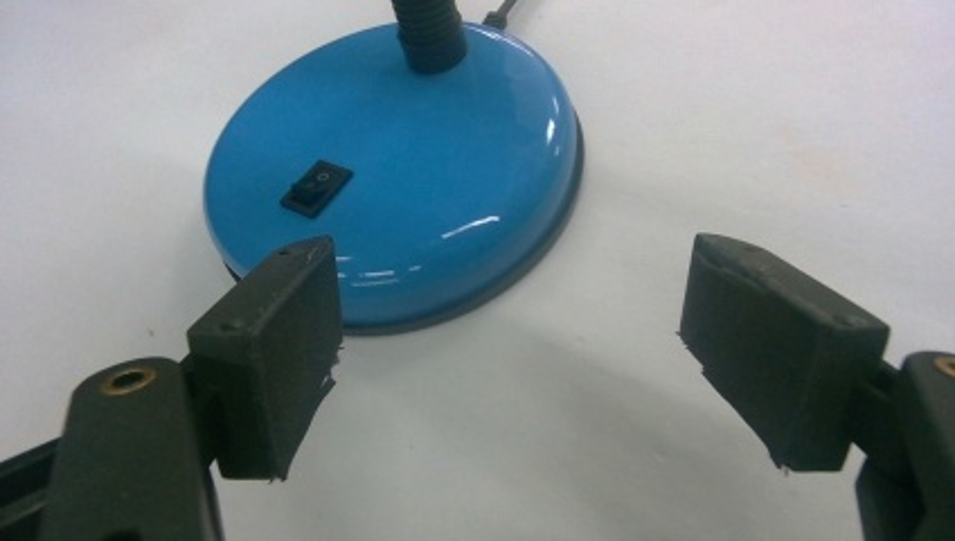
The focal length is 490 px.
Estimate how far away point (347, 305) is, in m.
0.149
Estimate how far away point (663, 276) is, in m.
0.154
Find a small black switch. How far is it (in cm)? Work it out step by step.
Position in the image: (309, 194)
Edge pixels: (294, 211), (336, 164)
Apparent size = √((336 − 294)² + (211 − 164)²) = 63 px
True size ≈ 2.2 cm
Depth = focal length × true size ÷ apparent size = 490 × 2.2 ÷ 63 = 17.1 cm
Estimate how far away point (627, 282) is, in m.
0.154
